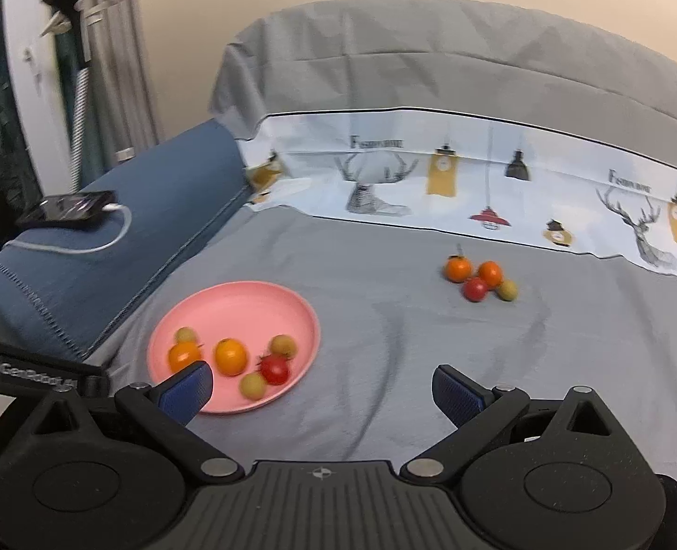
Say the depth of the spot at 198,347. (in cm) The distance from the camera to the spot at 198,347 is 36cm.
Does the spot at 279,261 appear deeper in the image than the spot at 190,341? yes
Quick check: how far is the spot at 210,349 from the spot at 169,28, in cm? The vector from the spot at 210,349 to the spot at 169,28 has a length of 104cm.
How far does the camera sit from the spot at 514,17, in cm? The spot at 514,17 appears at a camera distance of 52cm.
